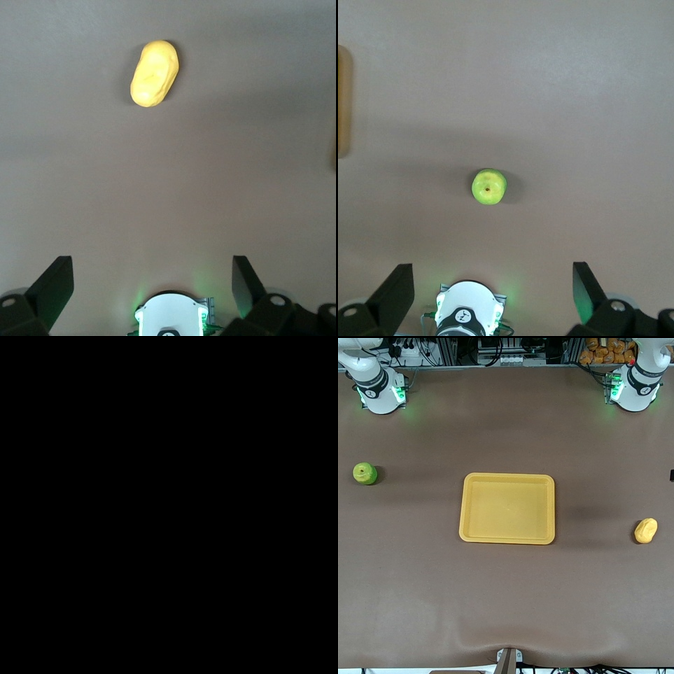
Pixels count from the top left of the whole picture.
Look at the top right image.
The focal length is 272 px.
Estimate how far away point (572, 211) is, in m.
0.671
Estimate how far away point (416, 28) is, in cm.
58.2
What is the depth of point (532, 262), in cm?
71.6
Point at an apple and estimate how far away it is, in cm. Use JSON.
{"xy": [489, 187], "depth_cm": 59.9}
